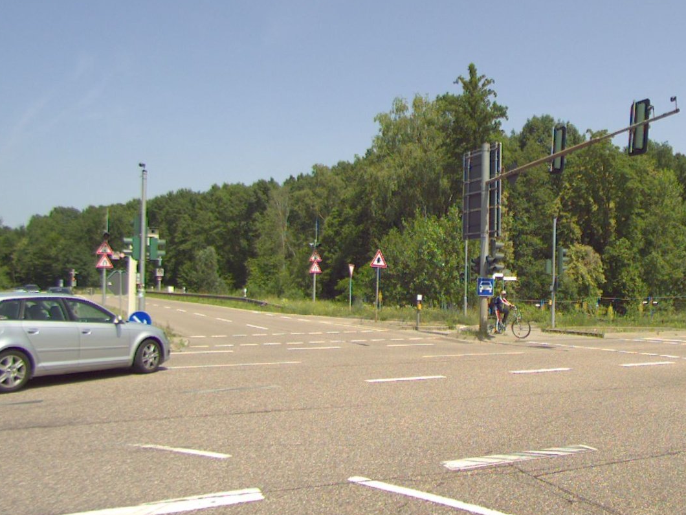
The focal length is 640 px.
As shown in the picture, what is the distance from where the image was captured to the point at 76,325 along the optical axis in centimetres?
1098

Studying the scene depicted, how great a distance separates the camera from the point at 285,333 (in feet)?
70.7

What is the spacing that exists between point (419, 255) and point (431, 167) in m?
23.6

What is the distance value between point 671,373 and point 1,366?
35.1 feet

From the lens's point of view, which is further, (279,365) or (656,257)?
(656,257)

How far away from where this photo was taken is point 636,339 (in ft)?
62.8

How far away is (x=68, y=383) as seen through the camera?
33.5 feet

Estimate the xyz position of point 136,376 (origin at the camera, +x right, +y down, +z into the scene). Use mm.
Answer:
(-3396, 1907, 11256)

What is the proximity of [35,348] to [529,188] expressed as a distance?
6290cm

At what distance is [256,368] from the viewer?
38.9ft

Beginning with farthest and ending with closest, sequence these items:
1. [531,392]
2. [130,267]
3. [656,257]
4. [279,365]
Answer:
[656,257]
[130,267]
[279,365]
[531,392]

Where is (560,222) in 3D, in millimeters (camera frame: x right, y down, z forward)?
(26898, -4228, 75833)

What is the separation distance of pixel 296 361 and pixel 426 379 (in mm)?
3718

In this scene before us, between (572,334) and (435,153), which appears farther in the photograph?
(435,153)

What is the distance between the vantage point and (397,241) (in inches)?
1772

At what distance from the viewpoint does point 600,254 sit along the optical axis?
2365 inches

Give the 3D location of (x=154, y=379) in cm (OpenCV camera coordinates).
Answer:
(-295, 188, 1072)

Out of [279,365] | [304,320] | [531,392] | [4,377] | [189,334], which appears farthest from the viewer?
[304,320]

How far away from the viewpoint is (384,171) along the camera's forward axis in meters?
63.3

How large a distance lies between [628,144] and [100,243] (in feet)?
103

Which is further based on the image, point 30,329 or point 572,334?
point 572,334

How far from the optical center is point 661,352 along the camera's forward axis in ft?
48.9

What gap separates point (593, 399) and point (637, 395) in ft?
2.81
